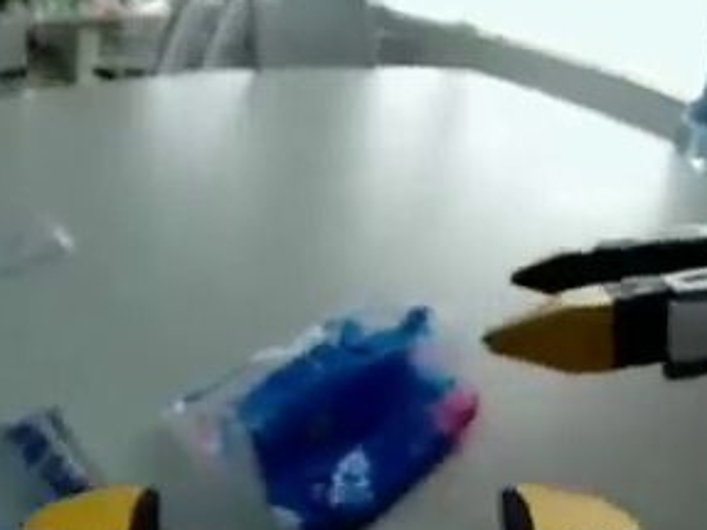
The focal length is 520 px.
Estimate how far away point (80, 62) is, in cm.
301.0
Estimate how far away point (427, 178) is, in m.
0.602
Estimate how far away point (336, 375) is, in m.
0.229
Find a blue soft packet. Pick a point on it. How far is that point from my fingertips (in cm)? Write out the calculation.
Where the fingertips would meet: pixel (316, 474), depth ≈ 12.4 cm
Blue soft packet: pixel (336, 420), depth ≈ 23.2 cm
Forward = object depth − fingertip depth = 23.2 − 12.4 = 10.8 cm
Right of the fingertips ≈ 0.7 cm
Down from the fingertips ≈ 1.7 cm
Straight-line distance = √(forward² + right² + down²) = √(10.8² + 0.7² + 1.7²) = 11.0 cm
